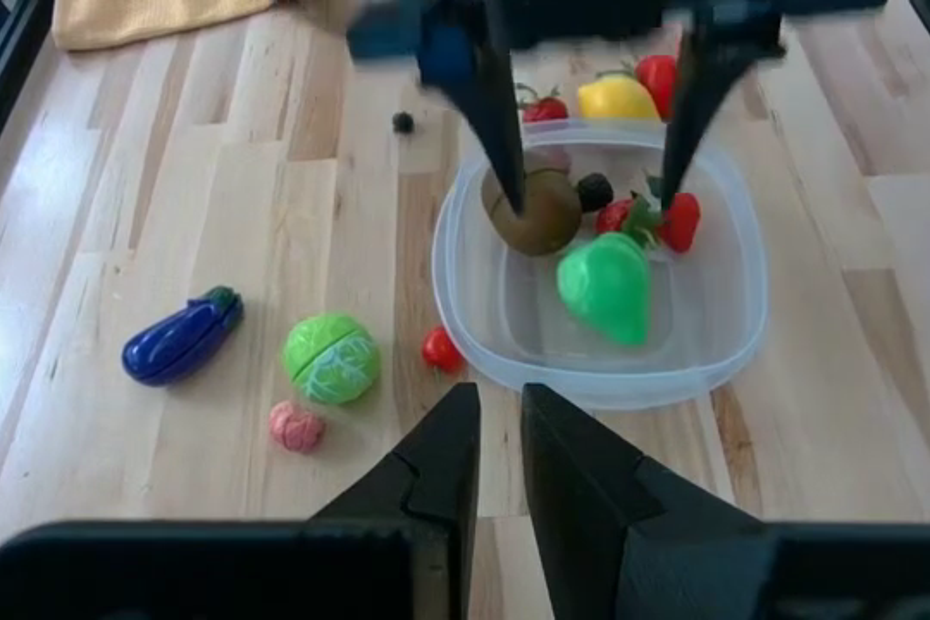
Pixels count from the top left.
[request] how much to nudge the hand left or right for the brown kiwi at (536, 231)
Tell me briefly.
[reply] Looks like 3.4 centimeters right.
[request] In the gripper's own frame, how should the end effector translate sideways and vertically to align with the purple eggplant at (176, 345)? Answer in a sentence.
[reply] Go 17.1 centimeters left and 6.8 centimeters down.
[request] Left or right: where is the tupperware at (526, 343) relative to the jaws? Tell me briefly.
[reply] Right for the tupperware at (526, 343).
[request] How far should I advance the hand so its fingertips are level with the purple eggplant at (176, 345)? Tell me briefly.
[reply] 19.2 centimeters.
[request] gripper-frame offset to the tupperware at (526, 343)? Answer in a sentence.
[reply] It's 2.8 centimeters right, 7.1 centimeters down and 20.1 centimeters forward.
